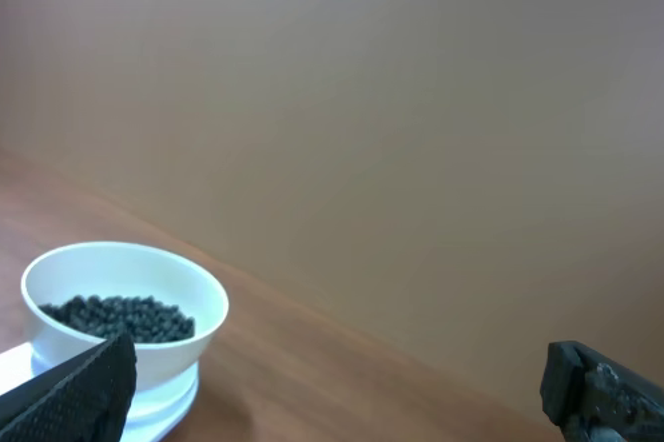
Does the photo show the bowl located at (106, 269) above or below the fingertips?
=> above
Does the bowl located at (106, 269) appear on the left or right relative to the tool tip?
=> left
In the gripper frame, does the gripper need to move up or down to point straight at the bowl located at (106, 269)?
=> down
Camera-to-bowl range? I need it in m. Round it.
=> 0.43
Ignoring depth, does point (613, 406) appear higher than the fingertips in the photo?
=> no
